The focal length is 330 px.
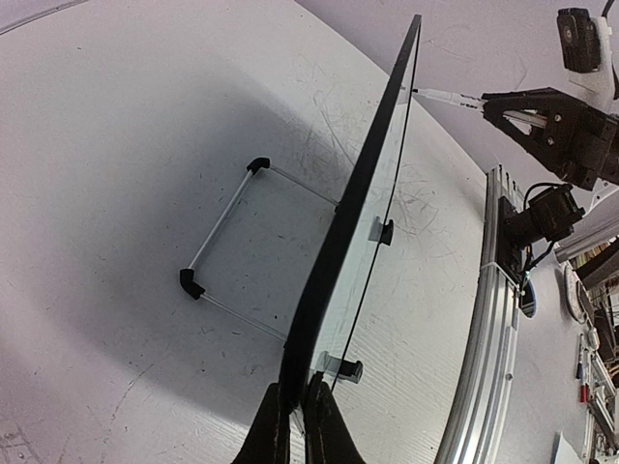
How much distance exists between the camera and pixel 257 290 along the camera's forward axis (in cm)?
27.5

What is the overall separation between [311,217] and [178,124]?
169 mm

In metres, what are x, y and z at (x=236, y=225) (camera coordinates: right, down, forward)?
(-0.057, 0.000, 0.293)

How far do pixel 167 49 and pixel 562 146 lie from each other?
0.439 meters

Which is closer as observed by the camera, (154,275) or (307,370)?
(307,370)

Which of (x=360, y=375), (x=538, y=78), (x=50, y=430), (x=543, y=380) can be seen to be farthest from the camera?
(x=538, y=78)

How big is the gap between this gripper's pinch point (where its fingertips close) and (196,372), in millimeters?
159

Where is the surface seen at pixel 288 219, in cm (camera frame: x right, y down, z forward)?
(-1.1, -0.6, 32.4)

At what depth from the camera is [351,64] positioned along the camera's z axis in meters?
0.552

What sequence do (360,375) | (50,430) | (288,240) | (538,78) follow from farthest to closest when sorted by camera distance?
(538,78) → (288,240) → (360,375) → (50,430)

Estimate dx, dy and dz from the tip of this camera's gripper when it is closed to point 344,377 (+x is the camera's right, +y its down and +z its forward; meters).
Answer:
(0.038, 0.079, 0.169)

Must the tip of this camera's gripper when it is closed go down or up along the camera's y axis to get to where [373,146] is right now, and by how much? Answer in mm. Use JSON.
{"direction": "up", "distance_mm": 77}

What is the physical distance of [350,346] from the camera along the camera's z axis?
0.963 ft

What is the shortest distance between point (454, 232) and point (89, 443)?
1.666 feet

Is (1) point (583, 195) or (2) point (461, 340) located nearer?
(2) point (461, 340)

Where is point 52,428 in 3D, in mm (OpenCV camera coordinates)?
(-168, 138, 149)

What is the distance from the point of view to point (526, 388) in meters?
0.397

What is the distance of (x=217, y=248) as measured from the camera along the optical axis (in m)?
0.274

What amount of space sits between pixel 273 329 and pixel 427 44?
23.56 inches

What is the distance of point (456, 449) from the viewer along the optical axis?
27.9cm

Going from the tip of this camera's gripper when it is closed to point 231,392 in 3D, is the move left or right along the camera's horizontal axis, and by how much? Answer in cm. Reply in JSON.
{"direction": "left", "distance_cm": 5.3}

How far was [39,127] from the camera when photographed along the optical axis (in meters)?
0.232

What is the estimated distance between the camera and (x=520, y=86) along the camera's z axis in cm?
50.9

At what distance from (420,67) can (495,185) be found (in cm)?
29.0

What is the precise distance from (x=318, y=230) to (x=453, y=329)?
0.716 ft

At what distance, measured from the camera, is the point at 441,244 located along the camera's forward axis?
43.7cm

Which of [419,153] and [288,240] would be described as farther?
[419,153]
